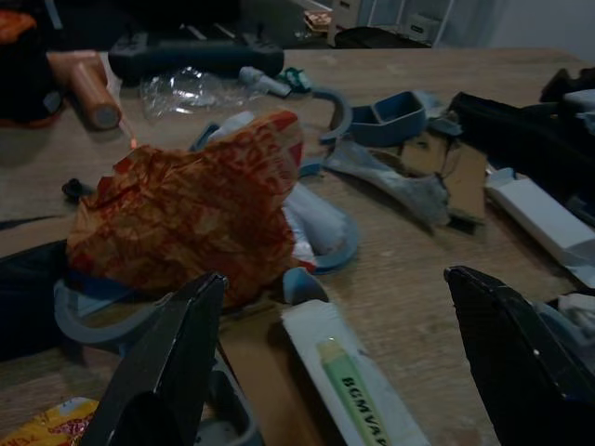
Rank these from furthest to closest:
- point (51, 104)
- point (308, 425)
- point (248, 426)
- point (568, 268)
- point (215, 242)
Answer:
point (51, 104)
point (568, 268)
point (215, 242)
point (308, 425)
point (248, 426)

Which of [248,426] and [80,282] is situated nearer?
[248,426]

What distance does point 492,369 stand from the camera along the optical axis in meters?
0.088

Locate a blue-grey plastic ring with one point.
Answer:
(324,246)

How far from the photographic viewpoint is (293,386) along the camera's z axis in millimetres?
202

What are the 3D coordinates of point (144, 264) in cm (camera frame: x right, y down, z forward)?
(-9.1, 2.3, 22.0)

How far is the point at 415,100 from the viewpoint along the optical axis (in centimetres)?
39.1

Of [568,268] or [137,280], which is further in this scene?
[568,268]

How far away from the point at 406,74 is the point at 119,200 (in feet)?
1.454

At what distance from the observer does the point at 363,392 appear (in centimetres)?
17.8

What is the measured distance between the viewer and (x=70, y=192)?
29.0 centimetres

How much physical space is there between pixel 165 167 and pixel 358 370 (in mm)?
171

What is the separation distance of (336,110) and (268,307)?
231 millimetres

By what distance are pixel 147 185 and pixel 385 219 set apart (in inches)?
7.15

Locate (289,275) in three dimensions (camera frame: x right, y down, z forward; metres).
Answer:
(-0.008, 0.030, 0.230)

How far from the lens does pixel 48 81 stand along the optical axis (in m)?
0.368

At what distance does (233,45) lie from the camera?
464mm

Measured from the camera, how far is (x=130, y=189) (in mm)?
259

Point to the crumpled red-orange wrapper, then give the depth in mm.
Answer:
(185, 218), 219 mm
